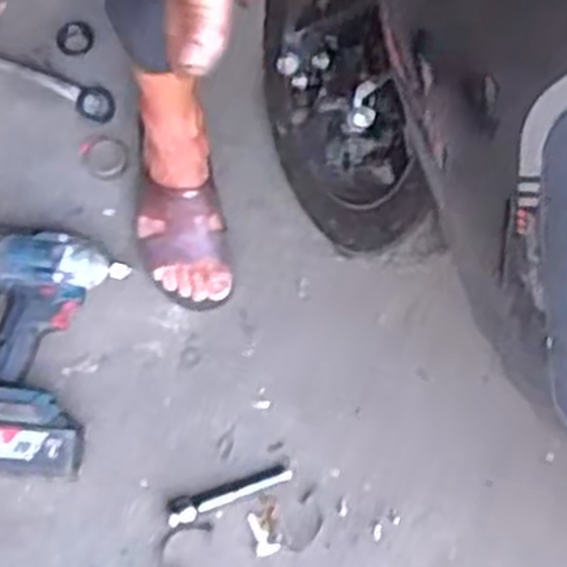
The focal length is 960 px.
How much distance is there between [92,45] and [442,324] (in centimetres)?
47.9

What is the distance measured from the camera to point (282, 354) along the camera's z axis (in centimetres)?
98.5

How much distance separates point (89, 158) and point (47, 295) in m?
0.167

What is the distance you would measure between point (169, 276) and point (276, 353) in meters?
0.134

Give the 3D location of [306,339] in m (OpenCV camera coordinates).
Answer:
(0.023, 0.057, 0.992)

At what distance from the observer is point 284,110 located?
3.216 feet

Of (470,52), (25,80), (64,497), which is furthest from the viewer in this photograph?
(25,80)

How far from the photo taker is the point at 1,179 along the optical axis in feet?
3.283

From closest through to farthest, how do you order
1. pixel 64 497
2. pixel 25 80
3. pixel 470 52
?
pixel 470 52
pixel 64 497
pixel 25 80

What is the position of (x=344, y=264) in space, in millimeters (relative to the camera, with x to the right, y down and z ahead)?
(62, -20, 1011)

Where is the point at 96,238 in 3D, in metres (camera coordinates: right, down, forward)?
(-0.194, -0.047, 0.986)

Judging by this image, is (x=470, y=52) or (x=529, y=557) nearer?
(x=470, y=52)

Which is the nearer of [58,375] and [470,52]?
[470,52]

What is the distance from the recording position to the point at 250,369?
0.980 metres

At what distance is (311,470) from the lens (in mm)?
958

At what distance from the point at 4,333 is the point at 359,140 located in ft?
1.280

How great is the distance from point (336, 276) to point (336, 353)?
0.081 metres

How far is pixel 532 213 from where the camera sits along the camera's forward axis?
501 millimetres

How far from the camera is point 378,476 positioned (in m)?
0.965

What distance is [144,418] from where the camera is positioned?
3.139 feet

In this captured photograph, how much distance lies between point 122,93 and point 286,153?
0.194 m

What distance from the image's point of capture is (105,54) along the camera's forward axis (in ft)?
3.391

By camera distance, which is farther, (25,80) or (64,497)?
(25,80)
